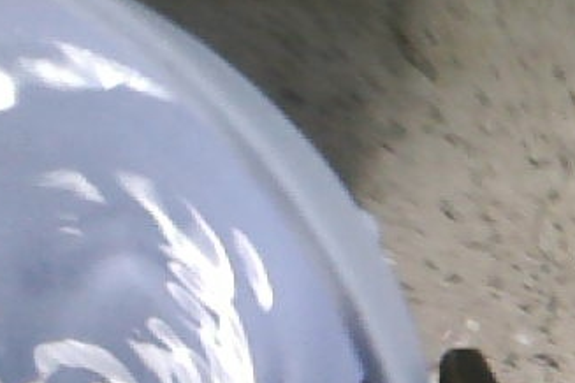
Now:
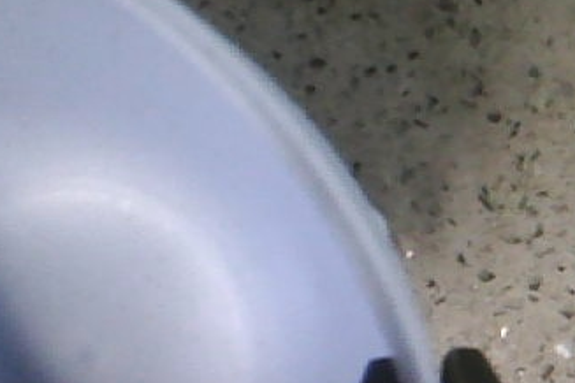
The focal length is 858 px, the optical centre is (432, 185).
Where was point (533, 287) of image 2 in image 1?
[494, 285]
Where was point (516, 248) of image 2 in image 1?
[477, 252]
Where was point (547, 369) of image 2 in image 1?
[509, 355]
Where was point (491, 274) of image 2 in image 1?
[457, 276]
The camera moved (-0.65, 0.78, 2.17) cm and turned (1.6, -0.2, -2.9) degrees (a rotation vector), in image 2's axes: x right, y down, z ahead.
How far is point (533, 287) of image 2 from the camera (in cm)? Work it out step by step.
In image 1: (494, 285)
Lens distortion: small
Without the rotation = (494, 285) rotated by (-1.6, 0.2, 2.9) degrees = (491, 312)
Parallax in x = 491 - 533 = -42 px
Pixels from centre = 491 - 432 = 59 px
Depth = (focal length * move right - pixels from centre * move ahead) / parallax = (858 * (-0.65) - 59 * 2.17) / (-42) = (-557.7 - 128.03) / (-42) = -685.73 / (-42) = 16.3 cm
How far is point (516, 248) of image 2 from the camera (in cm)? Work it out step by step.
In image 1: (477, 252)
Lens distortion: small
Without the rotation = (477, 252) rotated by (-1.6, 0.2, 2.9) degrees = (476, 278)
Parallax in x = 476 - 516 = -40 px
Pixels from centre = 476 - 432 = 44 px
Depth = (focal length * move right - pixels from centre * move ahead) / parallax = (858 * (-0.65) - 44 * 2.17) / (-40) = (-557.7 - 95.48) / (-40) = -653.18 / (-40) = 16.3 cm
